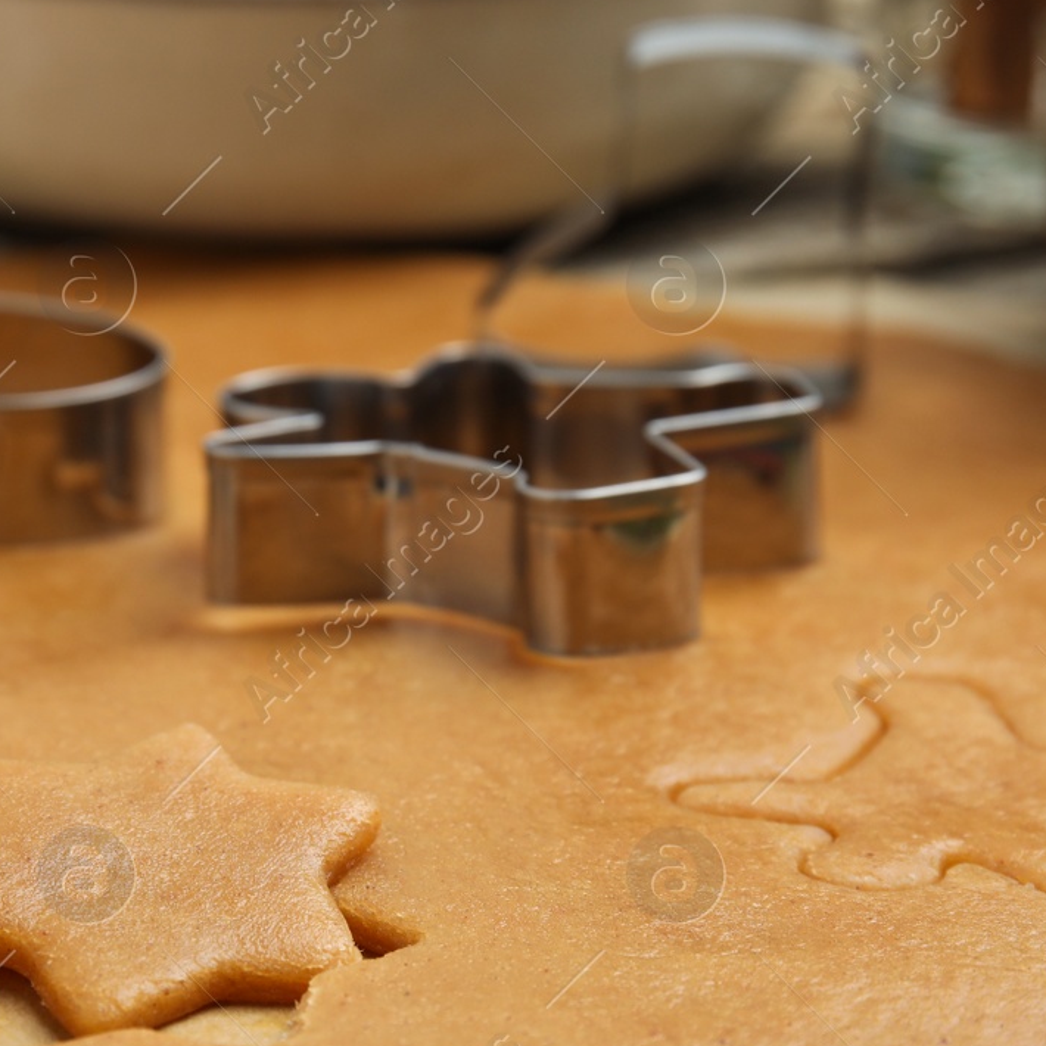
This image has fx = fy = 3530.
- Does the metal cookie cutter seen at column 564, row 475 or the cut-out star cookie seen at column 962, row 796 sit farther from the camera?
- the metal cookie cutter
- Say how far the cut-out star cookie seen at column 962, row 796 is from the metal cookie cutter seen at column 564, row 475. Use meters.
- around 0.078 m
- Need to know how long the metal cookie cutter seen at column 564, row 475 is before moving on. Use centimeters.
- around 6.4 cm
